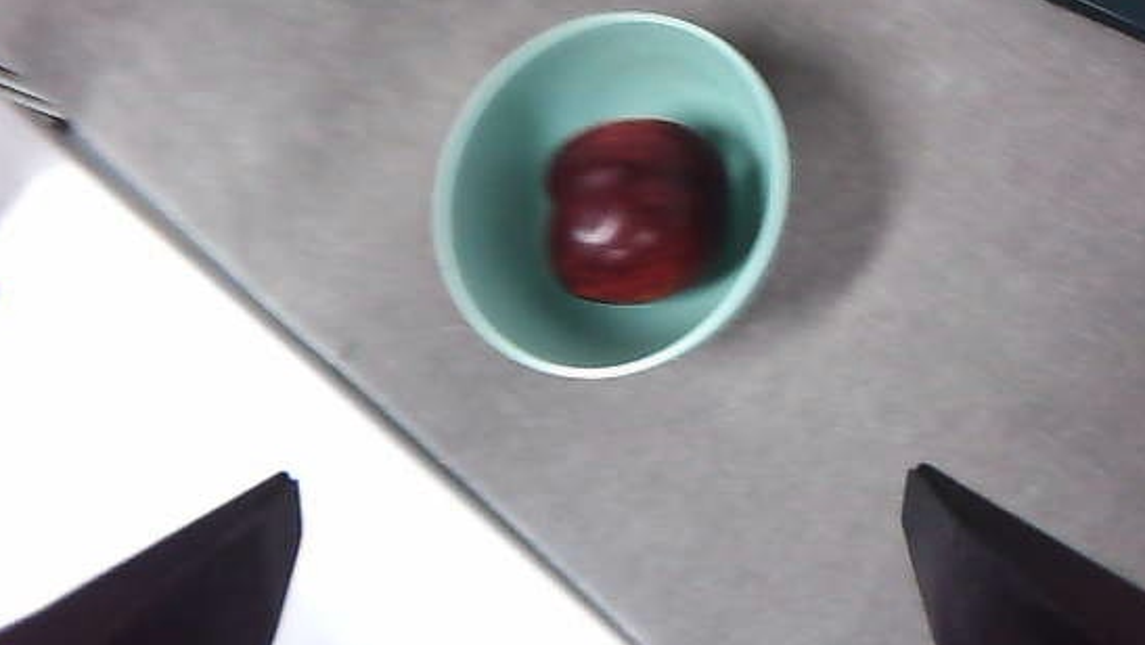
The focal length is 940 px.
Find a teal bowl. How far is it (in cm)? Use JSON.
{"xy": [622, 65], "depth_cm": 33.0}
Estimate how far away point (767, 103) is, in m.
0.28
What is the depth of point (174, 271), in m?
0.44
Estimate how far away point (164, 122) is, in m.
0.46
